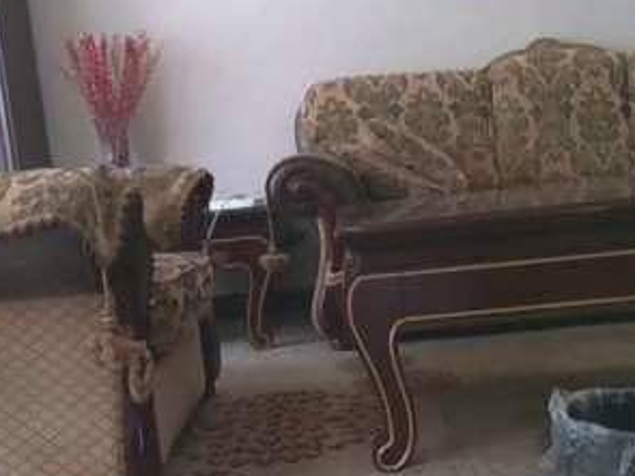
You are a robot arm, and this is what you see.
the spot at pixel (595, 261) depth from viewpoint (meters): 1.65
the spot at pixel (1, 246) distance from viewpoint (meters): 1.32
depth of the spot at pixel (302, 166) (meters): 2.81
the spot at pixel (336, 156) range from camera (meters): 2.89
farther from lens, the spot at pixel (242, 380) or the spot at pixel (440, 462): spot at pixel (242, 380)
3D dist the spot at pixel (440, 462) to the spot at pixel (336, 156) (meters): 1.40
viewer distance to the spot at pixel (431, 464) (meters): 1.71
